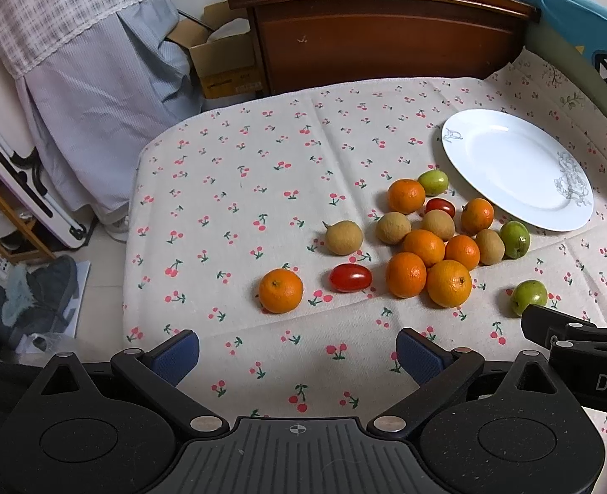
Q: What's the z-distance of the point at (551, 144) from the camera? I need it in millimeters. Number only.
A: 304
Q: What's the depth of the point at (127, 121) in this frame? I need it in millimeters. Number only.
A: 508
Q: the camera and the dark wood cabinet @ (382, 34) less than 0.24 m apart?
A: nope
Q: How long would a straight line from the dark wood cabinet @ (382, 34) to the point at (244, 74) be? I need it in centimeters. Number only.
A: 29.7
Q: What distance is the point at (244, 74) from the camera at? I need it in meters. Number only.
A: 0.560
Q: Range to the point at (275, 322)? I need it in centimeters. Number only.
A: 22.4
